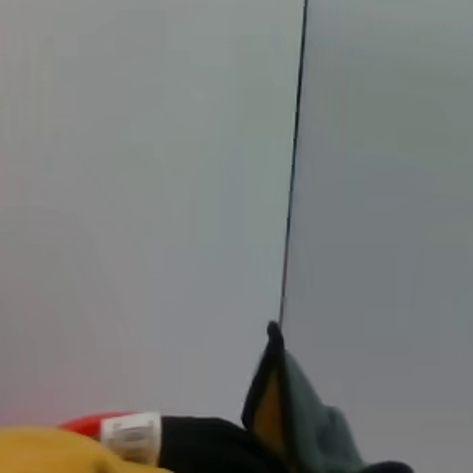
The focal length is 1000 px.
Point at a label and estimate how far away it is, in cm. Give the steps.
Position in the image: (131, 437)
Edge pixels: (99, 438), (160, 438)
Apparent size = 160 − 99 = 61 px
Actual size ≈ 2.2 cm
Depth = focal length × actual size / apparent size = 1000 × 2.2 / 61 = 36.1 cm
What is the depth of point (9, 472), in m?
0.323
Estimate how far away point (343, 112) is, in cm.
85.5
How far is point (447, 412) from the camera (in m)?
0.836
